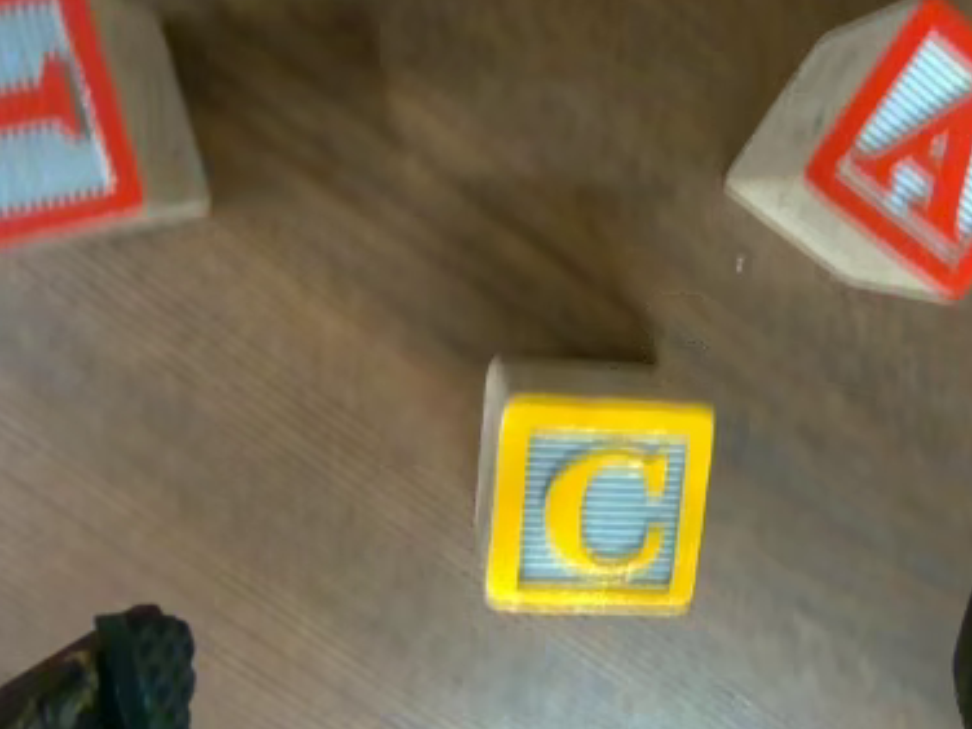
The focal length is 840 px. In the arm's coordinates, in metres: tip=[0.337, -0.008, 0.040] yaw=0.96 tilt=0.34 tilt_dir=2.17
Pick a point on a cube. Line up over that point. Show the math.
Cube: pixel (3, 65)
Going straight down, the gripper lands at: (521, 575)
Gap right in the image ~ -0.062 m
Gap up in the image ~ 0.066 m
Image right, in the arm's axes = (cos(yaw), sin(yaw)) = (cos(0.96), sin(0.96)) = (0.574, 0.819)
Image up, in the arm's axes = (-sin(yaw), cos(yaw)) = (-0.819, 0.574)
Move = gap right * image right + gap up * image up = -0.062 * (0.574, 0.819) + 0.066 * (-0.819, 0.574) = (-0.090, -0.013) m
Target = tip + move = (0.337, -0.008) + (-0.090, -0.013) = (0.247, -0.021) m
Distance to move = sqrt((-0.090)**2 + (-0.013)**2) = 0.091 m
Lined up before moving (within 0.02 m)? 0.091 >= 0.02, so no
